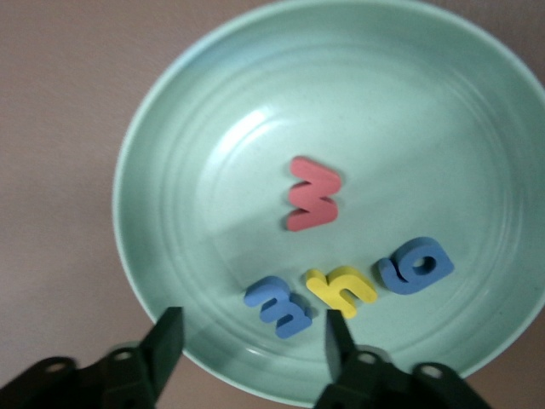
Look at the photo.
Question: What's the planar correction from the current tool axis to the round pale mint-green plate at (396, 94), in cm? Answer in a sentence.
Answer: Correction is 6.3 centimetres right and 11.3 centimetres up.

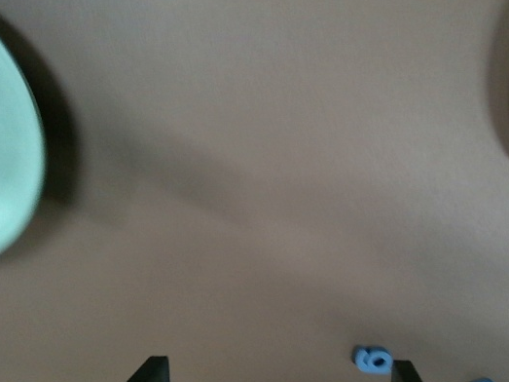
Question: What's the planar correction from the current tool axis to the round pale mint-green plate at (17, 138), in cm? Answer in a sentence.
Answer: Correction is 18.9 centimetres left and 12.0 centimetres up.

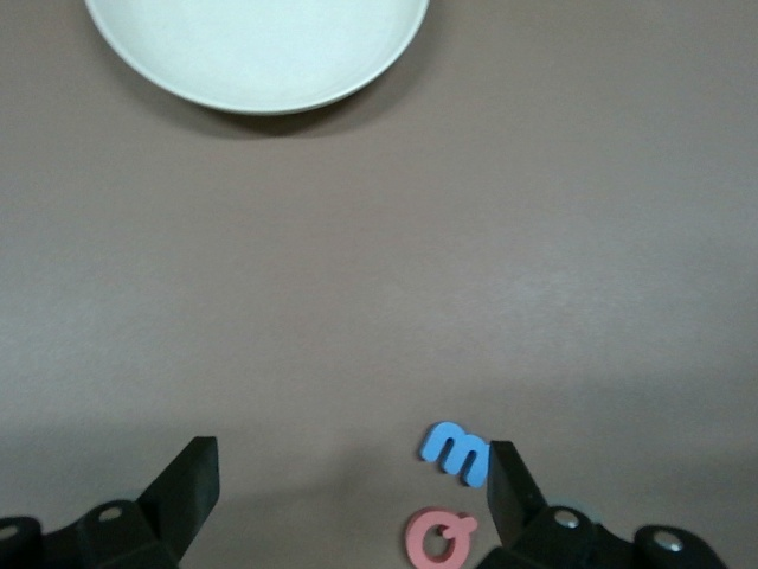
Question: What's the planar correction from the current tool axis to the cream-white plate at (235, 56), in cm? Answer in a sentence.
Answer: Correction is 7.8 centimetres left and 19.1 centimetres up.

